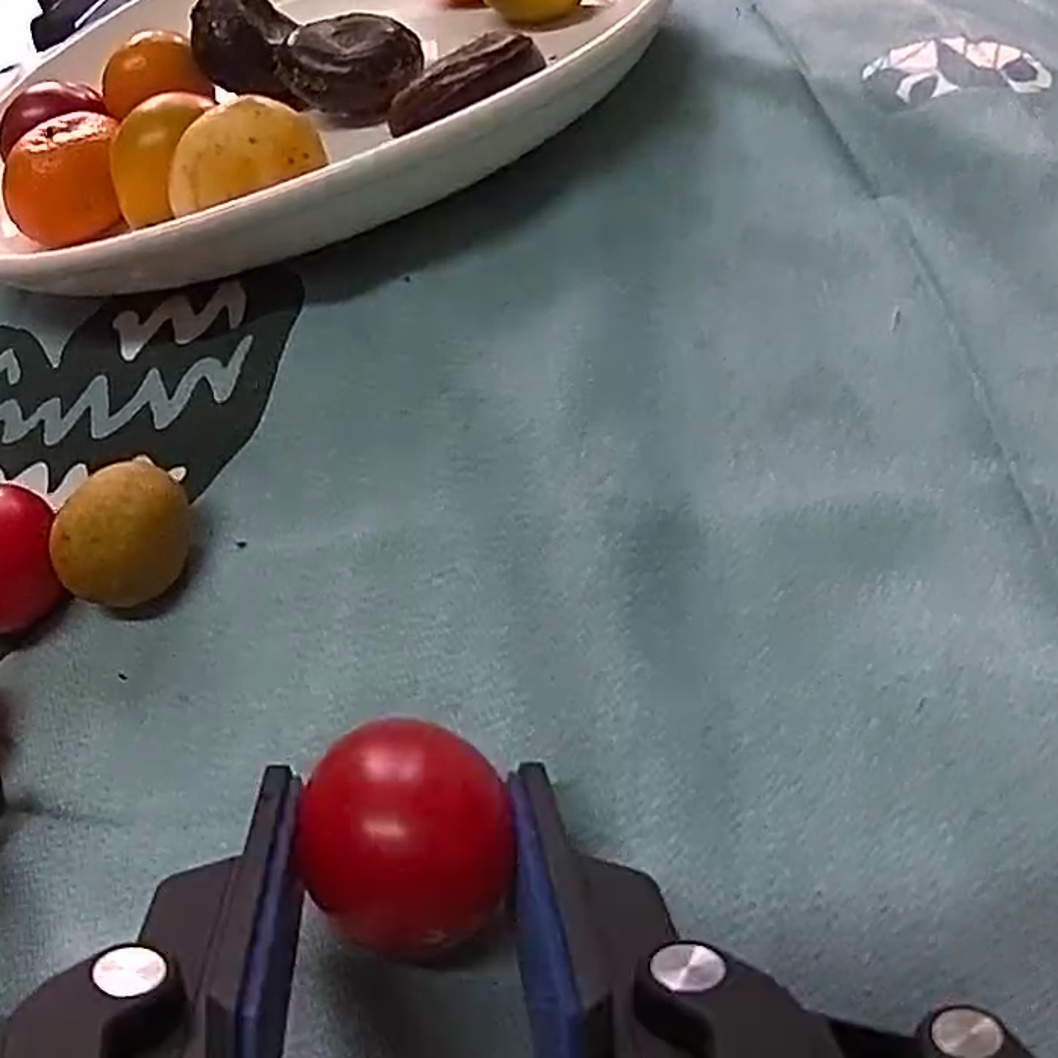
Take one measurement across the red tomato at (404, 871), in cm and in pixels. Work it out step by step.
True size ~ 3.0 cm
Edge pixels: (404, 719), (404, 957)
Size in the image = 957 - 719 = 238 px
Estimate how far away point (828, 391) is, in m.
0.148
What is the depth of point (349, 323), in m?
0.200
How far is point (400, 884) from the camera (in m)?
0.104
